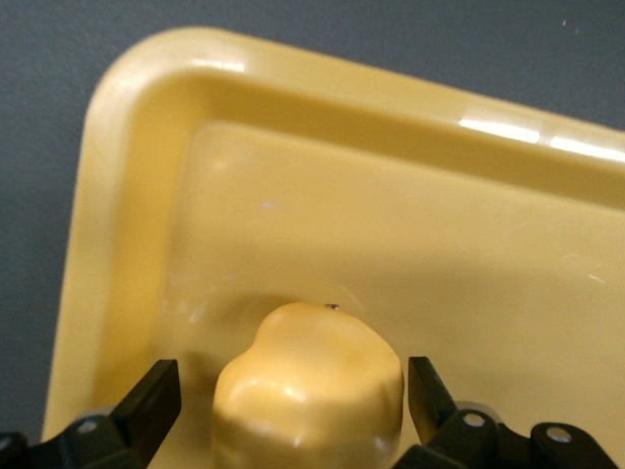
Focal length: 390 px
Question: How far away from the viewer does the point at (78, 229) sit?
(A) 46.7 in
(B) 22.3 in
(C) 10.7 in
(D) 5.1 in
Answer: D

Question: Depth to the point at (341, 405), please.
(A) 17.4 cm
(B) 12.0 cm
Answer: B

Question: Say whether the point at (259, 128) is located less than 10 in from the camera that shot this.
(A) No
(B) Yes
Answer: B

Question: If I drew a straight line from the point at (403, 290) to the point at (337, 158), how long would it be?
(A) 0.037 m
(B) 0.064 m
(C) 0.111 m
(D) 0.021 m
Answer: B

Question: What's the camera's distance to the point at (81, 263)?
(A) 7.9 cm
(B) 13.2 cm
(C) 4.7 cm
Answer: B

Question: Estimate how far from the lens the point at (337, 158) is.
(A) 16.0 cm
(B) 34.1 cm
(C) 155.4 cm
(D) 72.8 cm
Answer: A

